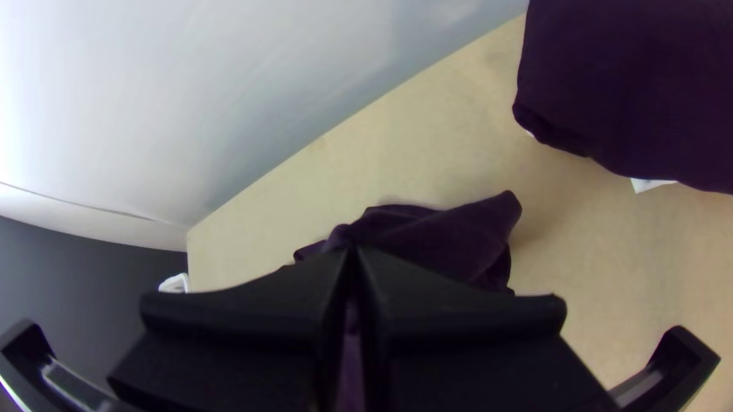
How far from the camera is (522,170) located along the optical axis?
28.9 centimetres

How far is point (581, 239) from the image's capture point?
241 millimetres

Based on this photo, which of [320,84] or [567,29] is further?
[320,84]

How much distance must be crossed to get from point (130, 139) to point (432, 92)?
0.67 m

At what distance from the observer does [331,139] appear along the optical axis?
46.6 centimetres

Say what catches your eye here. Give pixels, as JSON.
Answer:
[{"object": "shirt", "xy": [442, 236]}]

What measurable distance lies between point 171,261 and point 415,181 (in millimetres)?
1730

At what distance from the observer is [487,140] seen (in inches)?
12.44

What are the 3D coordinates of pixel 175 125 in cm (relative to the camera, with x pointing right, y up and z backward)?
(-41.8, 16.7, -54.2)

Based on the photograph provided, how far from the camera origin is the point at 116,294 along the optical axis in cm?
116.9

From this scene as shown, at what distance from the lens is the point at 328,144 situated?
1.535 ft

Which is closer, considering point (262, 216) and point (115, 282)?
point (262, 216)

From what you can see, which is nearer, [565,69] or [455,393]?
[455,393]

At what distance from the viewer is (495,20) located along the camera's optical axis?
0.43 m

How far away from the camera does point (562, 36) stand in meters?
0.19

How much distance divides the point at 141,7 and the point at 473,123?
0.49 m

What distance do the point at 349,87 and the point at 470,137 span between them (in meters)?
0.32

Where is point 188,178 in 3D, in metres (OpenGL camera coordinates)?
(-0.521, 0.069, -0.767)
